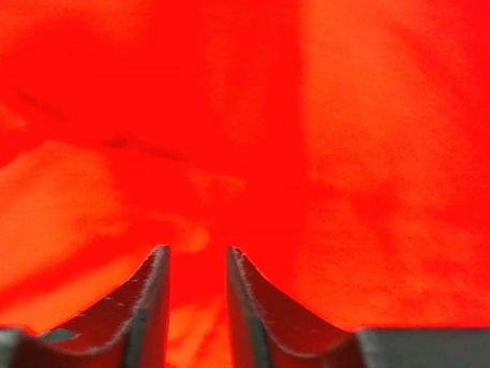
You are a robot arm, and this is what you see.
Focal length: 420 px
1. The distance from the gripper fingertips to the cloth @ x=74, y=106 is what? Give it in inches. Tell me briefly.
4.1 inches away.
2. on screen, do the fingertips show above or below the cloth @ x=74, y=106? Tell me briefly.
In the shot, the fingertips are below the cloth @ x=74, y=106.
